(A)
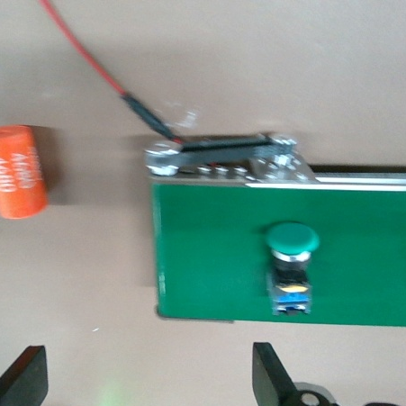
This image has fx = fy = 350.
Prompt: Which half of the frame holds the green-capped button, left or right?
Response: right

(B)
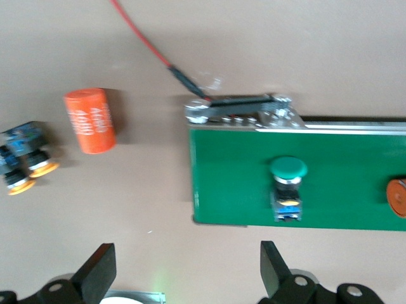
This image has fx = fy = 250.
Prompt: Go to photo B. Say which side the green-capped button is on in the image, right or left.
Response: right

